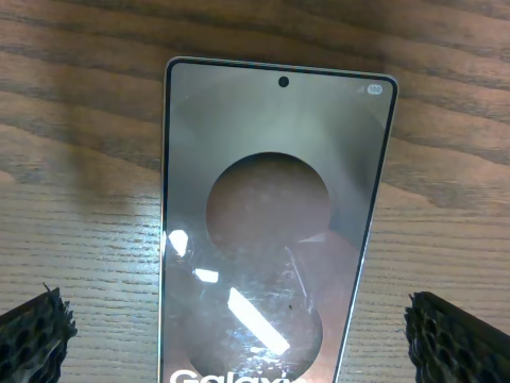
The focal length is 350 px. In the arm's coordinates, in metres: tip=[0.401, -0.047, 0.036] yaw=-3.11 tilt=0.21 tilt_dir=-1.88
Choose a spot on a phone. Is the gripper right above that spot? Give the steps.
Phone: pixel (276, 129)
Going straight down, the gripper lands at: (220, 248)
Offset right in the picture ≈ 0.020 m
Offset up in the picture ≈ 0.047 m
Picture right, in the arm's axes = (cos(yaw), sin(yaw)) = (cos(-3.11), sin(-3.11)) = (-1.000, -0.032)
Picture up, in the arm's axes = (-sin(yaw), cos(yaw)) = (0.032, -1.000)
Move = offset right · picture right + offset up · picture up = 0.020 · (-1.000, -0.032) + 0.047 · (0.032, -1.000) = (-0.018, -0.048) m
Target = tip + move = (0.401, -0.047) + (-0.018, -0.048) = (0.383, -0.095) m
Distance to move = √((-0.018)² + (-0.048)²) = 0.051 m
Lined up (within 0.02 m)? 0.051 ≥ 0.02, so no
